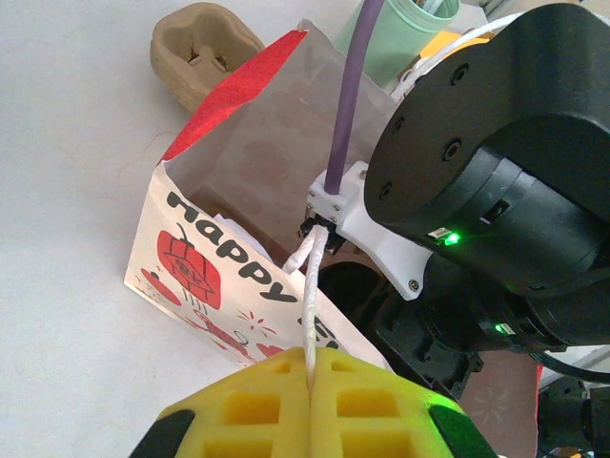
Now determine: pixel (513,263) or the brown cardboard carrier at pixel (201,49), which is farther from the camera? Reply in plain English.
The brown cardboard carrier at pixel (201,49) is the more distant one.
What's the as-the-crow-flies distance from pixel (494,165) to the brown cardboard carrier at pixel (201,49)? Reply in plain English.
About 0.410 m.
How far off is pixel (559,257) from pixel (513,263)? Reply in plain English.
It's about 0.012 m.
